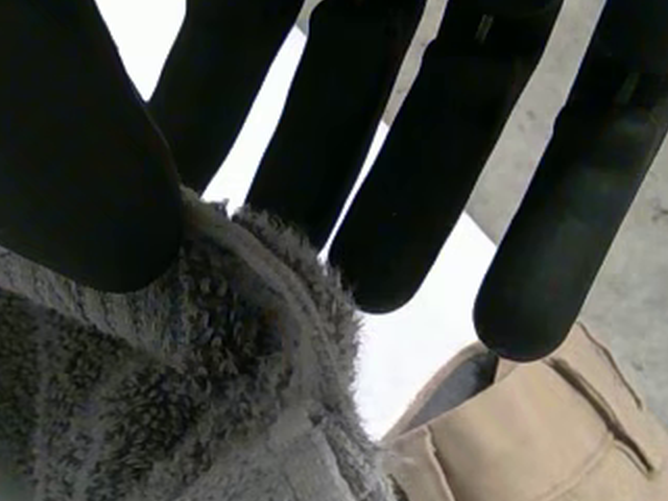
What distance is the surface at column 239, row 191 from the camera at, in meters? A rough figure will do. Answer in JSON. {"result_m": 0.39}
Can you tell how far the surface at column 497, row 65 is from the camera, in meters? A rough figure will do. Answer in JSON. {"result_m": 0.13}
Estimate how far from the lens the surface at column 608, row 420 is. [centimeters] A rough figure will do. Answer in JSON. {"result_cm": 27}
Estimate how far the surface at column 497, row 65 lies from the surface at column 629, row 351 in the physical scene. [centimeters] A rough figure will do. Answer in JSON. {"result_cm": 57}
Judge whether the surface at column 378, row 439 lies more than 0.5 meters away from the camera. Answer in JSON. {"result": false}
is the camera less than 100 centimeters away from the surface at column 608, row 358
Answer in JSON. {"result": true}
